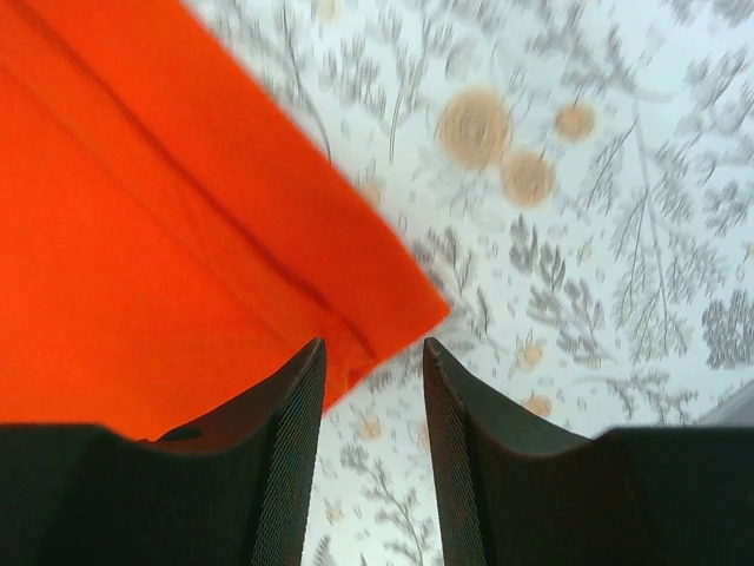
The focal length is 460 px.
hmm, the orange cloth at pixel (184, 241)... left of my hand or right? Tell me briefly. -> Hmm, left.
Find the distance between the orange cloth at pixel (184, 241) and the camera. Tell me briefly. -> About 24.9 centimetres.
